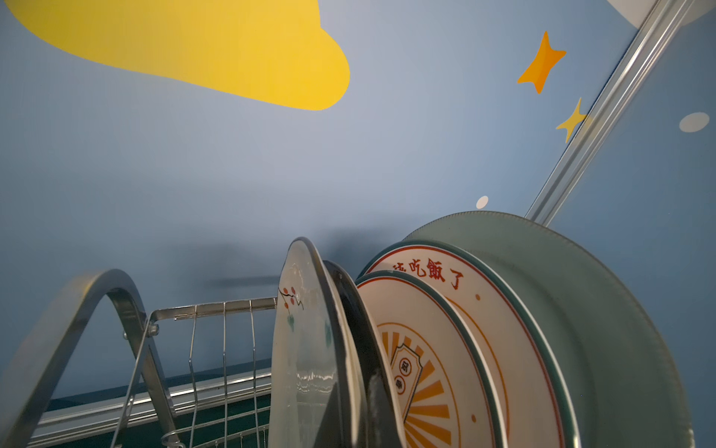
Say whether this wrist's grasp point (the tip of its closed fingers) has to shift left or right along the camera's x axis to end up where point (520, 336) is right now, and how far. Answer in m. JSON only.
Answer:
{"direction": "right", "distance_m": 0.088}

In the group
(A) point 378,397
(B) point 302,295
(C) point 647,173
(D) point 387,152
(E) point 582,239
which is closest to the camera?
(A) point 378,397

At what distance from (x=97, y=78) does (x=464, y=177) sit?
0.432 m

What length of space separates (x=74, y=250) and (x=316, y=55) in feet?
0.998

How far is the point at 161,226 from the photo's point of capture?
10.81 inches

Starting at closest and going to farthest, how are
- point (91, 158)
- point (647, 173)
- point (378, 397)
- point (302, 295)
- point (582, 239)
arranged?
point (378, 397) < point (302, 295) < point (91, 158) < point (647, 173) < point (582, 239)

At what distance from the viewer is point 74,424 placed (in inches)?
13.19

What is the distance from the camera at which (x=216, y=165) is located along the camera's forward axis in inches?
10.27

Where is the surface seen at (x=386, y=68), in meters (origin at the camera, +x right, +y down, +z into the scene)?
(0.036, -0.180, 0.269)

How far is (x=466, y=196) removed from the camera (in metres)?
0.429

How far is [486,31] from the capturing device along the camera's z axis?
288 mm

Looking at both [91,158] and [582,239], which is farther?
[582,239]

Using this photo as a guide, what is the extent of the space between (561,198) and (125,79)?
66.0cm

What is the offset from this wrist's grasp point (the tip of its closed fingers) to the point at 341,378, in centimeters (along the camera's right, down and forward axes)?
(-0.2, -1.7, -2.4)

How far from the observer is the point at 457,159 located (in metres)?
0.376

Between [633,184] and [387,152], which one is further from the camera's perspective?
[633,184]

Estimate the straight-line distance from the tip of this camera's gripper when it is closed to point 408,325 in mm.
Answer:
96

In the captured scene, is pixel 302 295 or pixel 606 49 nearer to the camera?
pixel 302 295

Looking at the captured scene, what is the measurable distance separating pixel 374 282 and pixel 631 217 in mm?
497

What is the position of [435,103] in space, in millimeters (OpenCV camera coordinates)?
(104, -168, 313)

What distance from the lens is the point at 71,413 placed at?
0.339 metres

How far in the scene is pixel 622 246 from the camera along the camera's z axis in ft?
1.395

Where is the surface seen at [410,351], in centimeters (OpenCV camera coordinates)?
(4.1, 6.9, 18.0)

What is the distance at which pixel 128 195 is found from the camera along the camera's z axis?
0.814 feet

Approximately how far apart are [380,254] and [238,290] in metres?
0.244

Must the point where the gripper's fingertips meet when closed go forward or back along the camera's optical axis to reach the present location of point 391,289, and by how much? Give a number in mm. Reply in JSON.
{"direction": "forward", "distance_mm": 100}

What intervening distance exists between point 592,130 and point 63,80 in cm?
68.4
